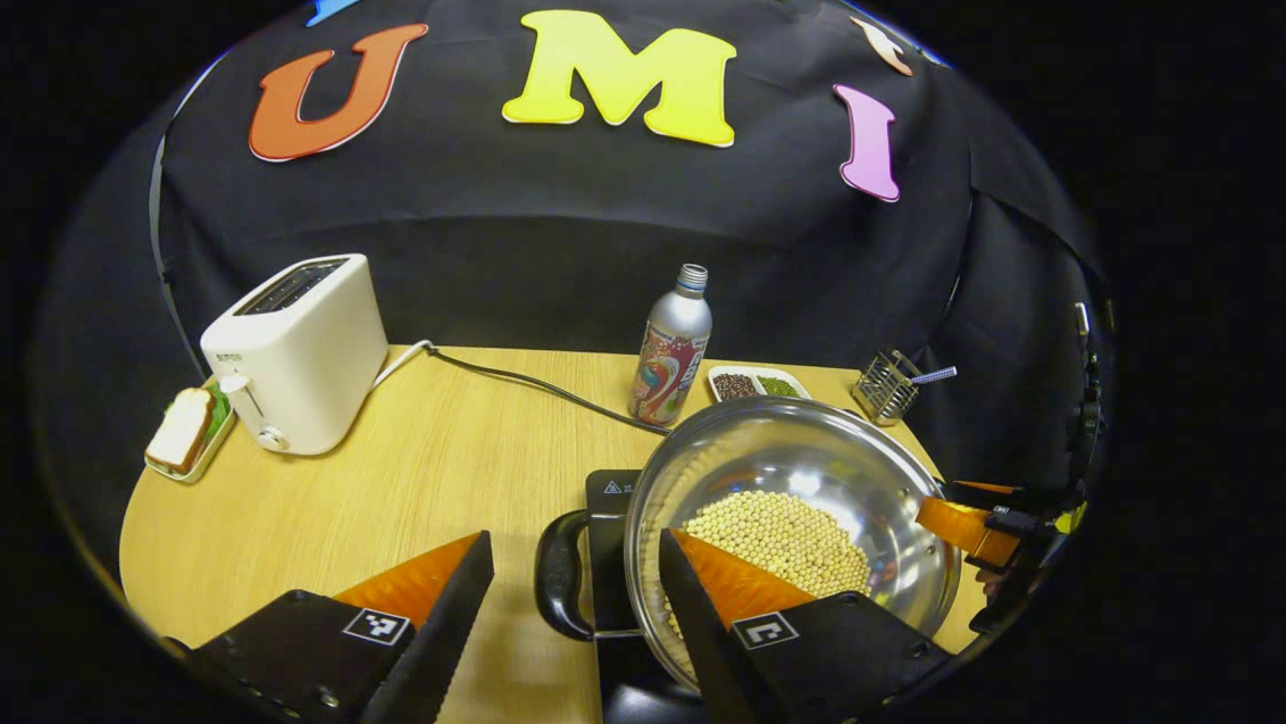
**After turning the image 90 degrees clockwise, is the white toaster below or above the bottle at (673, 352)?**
Above

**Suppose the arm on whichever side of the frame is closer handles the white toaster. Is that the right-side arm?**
No

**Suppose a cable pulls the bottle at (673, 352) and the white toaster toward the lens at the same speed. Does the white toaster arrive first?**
Yes

